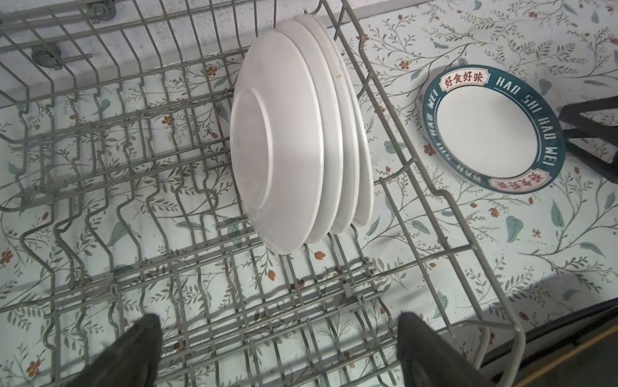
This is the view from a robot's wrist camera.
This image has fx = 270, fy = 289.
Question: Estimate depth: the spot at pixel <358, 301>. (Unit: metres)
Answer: 0.282 m or so.

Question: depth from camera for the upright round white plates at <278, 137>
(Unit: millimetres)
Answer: The camera is 189 mm from the upright round white plates at <278, 137>.

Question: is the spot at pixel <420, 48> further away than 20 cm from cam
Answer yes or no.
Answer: yes

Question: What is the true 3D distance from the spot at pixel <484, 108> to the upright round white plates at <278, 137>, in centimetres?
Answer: Estimated: 34.2 cm.

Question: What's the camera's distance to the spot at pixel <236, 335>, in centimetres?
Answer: I'd say 26.8 cm.

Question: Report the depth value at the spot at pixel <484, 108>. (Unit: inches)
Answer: Roughly 15.5 in from the viewpoint.

